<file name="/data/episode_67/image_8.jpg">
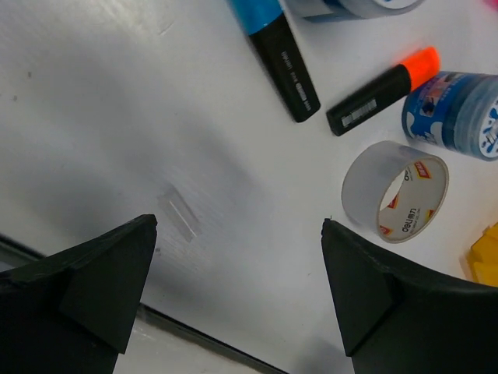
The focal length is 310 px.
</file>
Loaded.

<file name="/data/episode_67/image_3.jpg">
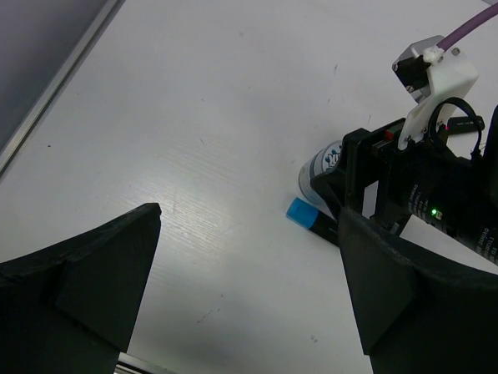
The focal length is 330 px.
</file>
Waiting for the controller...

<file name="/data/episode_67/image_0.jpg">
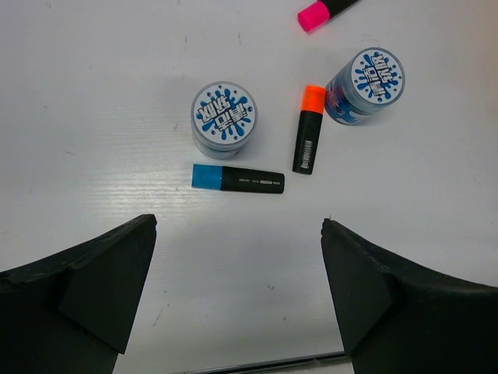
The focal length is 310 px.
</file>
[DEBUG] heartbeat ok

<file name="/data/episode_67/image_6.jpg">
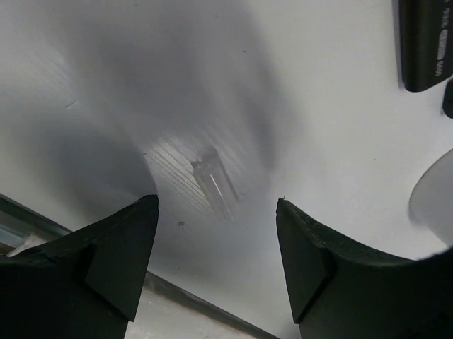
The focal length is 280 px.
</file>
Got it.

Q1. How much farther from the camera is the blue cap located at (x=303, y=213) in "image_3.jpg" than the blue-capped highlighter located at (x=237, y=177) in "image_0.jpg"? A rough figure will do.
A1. 5 centimeters

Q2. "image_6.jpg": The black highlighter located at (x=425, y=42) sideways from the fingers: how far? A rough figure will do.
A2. right by 9 centimeters

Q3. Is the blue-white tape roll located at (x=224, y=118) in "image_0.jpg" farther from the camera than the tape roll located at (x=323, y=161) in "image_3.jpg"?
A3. no

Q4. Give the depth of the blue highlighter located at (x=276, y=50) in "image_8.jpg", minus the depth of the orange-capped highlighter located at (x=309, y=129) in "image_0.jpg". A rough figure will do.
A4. -16 centimeters

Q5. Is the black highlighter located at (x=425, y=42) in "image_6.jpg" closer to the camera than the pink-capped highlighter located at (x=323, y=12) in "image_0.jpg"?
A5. yes

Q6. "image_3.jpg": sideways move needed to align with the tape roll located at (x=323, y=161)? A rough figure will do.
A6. right by 7 centimeters

